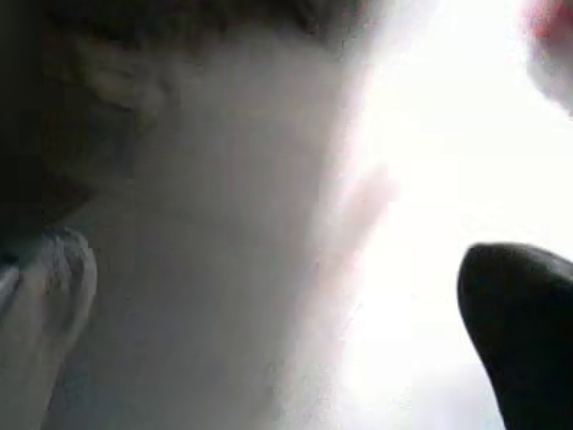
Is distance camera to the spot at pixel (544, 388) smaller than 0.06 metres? No.
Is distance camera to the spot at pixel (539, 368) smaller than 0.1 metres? Yes.
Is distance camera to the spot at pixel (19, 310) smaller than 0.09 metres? Yes.
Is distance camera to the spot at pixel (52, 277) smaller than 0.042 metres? No.
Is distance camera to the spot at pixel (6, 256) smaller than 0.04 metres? No.
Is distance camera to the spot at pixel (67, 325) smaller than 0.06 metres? No.
